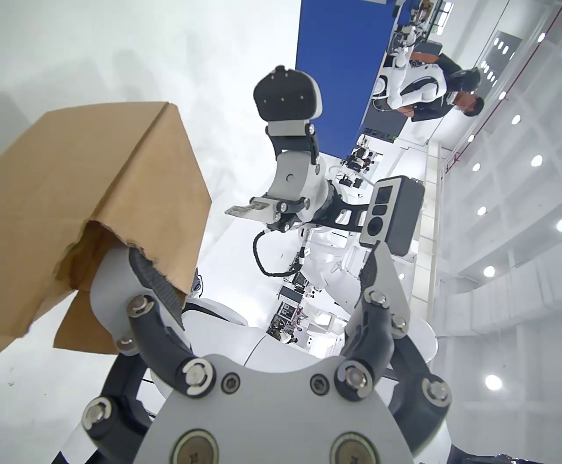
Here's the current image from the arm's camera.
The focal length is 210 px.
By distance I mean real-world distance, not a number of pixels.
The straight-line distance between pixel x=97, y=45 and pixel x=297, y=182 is 18.9 cm.
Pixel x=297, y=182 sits 20.9 cm from the camera.
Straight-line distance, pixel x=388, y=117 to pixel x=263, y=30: 628.6 cm.
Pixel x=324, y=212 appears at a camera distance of 26.4 cm.
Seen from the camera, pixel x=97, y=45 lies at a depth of 13.6 cm.
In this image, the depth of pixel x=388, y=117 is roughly 514.1 cm.
